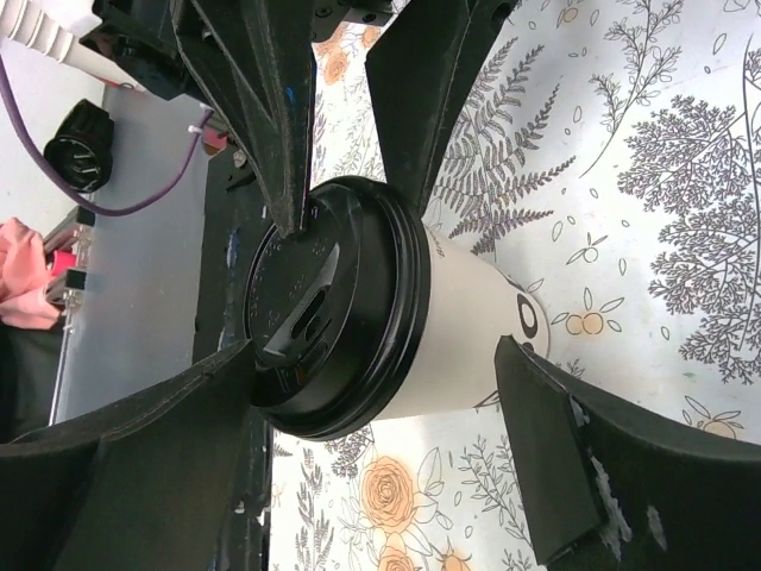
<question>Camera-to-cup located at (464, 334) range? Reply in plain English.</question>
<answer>Roughly 0.155 m from the viewpoint.</answer>
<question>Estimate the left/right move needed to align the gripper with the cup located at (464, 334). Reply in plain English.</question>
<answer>Looks like 0.029 m to the right.</answer>
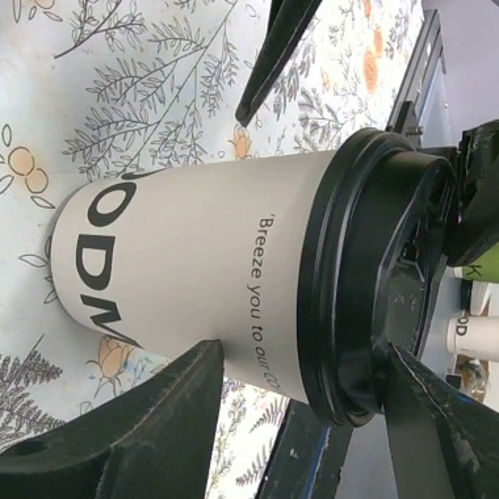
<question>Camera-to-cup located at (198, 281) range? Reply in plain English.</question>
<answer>Roughly 0.144 m from the viewpoint.</answer>
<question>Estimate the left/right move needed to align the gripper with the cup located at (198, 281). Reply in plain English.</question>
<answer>Looks like 0.028 m to the left.</answer>
